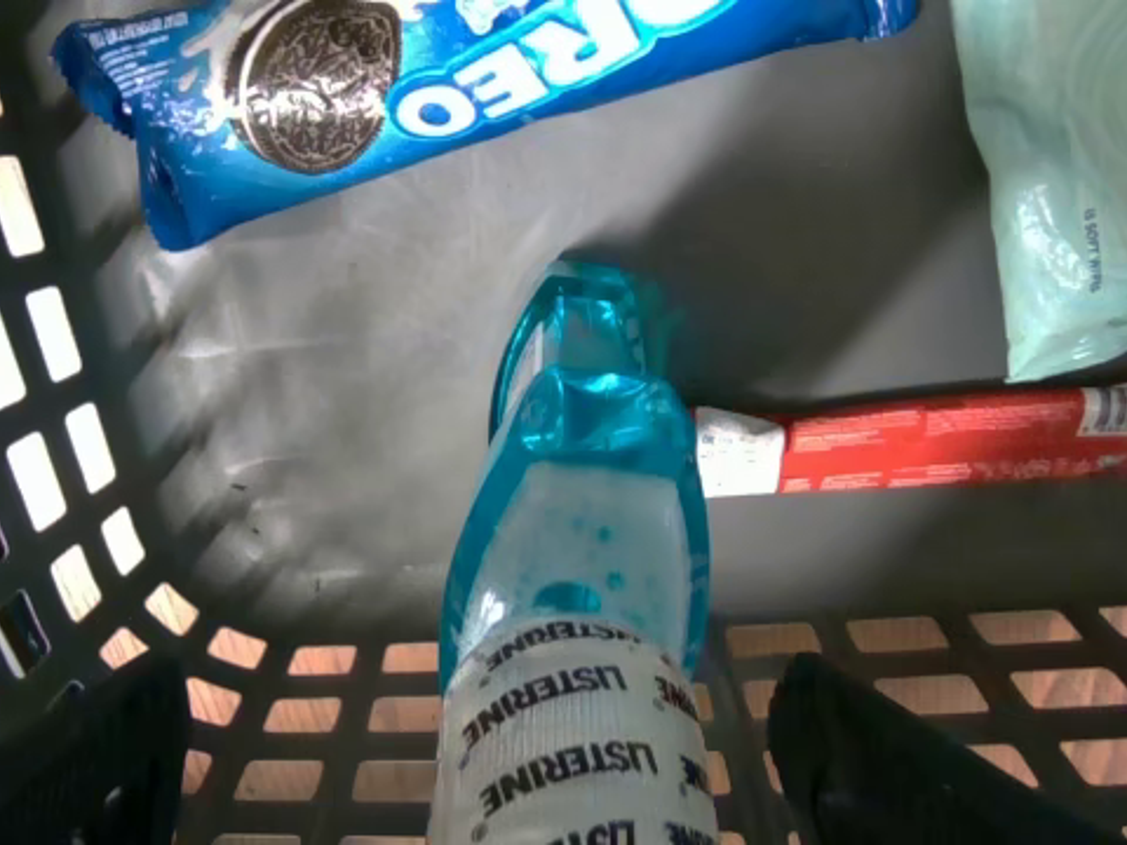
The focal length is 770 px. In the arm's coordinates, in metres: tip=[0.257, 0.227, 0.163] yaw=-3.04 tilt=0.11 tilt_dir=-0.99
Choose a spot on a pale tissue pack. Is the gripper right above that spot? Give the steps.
Pale tissue pack: pixel (1095, 163)
Going straight down, the gripper lands at: (468, 692)
Offset right in the image ≈ 0.140 m
Offset up in the image ≈ 0.061 m
Image right, in the arm's axes = (cos(yaw), sin(yaw)) = (cos(-3.04), sin(-3.04)) = (-0.995, -0.101)
Image up, in the arm's axes = (-sin(yaw), cos(yaw)) = (0.101, -0.995)
Move = offset right · image right + offset up · image up = 0.140 · (-0.995, -0.101) + 0.061 · (0.101, -0.995) = (-0.133, -0.075) m
Target = tip + move = (0.257, 0.227) + (-0.133, -0.075) = (0.124, 0.152) m
Length of the move = √((-0.133)² + (-0.075)²) = 0.153 m
Lined up (within 0.02 m)? 0.153 ≥ 0.02, so no
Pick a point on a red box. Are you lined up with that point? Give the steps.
Red box: pixel (961, 435)
Going straight down, the gripper lands at: (468, 692)
Offset right in the image ≈ 0.134 m
Offset up in the image ≈ -0.014 m (as if seen from straight overhead; perspective puts the point's pixel above the landing spot)
Image right, in the arm's axes = (cos(yaw), sin(yaw)) = (cos(-3.04), sin(-3.04)) = (-0.995, -0.101)
Image up, in the arm's axes = (-sin(yaw), cos(yaw)) = (0.101, -0.995)
Move = offset right · image right + offset up · image up = 0.134 · (-0.995, -0.101) + (-0.014) · (0.101, -0.995) = (-0.135, 0.000) m
Target = tip + move = (0.257, 0.227) + (-0.135, 0.000) = (0.122, 0.227) m
Length of the move = √((-0.135)² + 0.000²) = 0.135 m
Lined up (within 0.02 m)? 0.135 ≥ 0.02, so no
